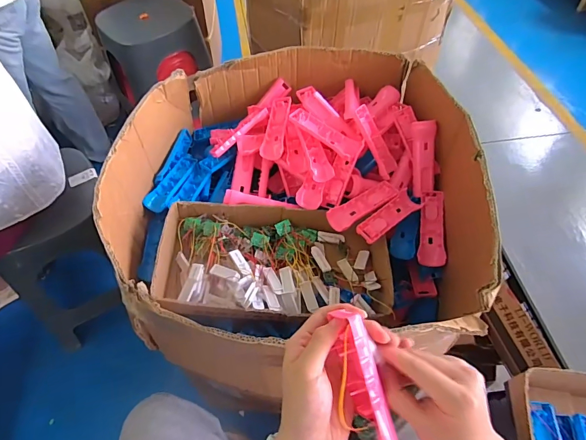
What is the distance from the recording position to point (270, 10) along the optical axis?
1231 mm

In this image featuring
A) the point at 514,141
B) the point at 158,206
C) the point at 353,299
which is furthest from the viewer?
the point at 514,141

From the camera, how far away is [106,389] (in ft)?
3.842

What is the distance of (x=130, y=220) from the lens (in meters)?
0.730

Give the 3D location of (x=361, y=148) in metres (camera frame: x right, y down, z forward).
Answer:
(0.140, -0.147, 0.786)

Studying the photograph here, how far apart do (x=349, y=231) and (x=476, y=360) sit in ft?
1.936

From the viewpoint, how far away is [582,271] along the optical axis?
1563mm

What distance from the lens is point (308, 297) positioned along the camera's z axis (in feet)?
2.284

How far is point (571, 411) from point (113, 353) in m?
1.198

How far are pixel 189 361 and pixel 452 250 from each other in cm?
55.0

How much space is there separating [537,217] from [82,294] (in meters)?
1.898

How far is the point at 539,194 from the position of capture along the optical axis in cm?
176.3

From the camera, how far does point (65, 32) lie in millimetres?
1847

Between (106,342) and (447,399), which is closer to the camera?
(447,399)

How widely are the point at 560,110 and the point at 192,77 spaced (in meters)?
1.959

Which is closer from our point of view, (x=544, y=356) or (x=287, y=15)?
(x=544, y=356)

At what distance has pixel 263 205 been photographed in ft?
2.554

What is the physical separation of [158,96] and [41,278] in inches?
37.73

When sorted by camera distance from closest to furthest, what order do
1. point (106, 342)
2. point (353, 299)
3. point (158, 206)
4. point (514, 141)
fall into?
point (353, 299) < point (158, 206) < point (106, 342) < point (514, 141)

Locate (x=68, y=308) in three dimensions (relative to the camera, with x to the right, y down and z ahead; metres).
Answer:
(-0.723, 0.284, 1.177)

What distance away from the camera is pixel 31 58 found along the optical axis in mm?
1241

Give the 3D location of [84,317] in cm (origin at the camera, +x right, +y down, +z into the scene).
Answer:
(-68.5, 32.0, 120.0)

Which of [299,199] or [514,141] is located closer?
[299,199]
